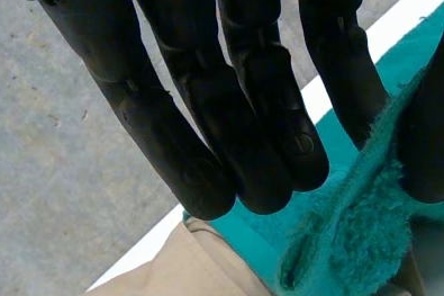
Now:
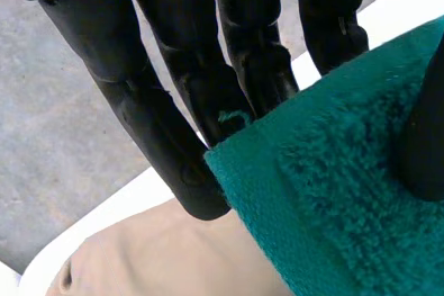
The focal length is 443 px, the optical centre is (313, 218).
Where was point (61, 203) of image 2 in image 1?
out of view
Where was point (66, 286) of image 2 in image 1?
out of view
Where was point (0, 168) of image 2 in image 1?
out of view
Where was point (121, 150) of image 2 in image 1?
[84, 249]
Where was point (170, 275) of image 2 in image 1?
out of view
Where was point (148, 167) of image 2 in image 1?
[115, 263]
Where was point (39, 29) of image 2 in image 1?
out of view
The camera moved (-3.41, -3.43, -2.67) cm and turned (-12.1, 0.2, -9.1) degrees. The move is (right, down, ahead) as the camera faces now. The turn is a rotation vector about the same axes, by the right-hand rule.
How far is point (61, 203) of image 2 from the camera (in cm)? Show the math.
In image 1: out of view, so can't triangulate
Depth by eye ≈ 55.6 cm
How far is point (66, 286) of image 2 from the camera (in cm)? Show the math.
In image 1: out of view, so can't triangulate
Depth by eye ≈ 30.0 cm
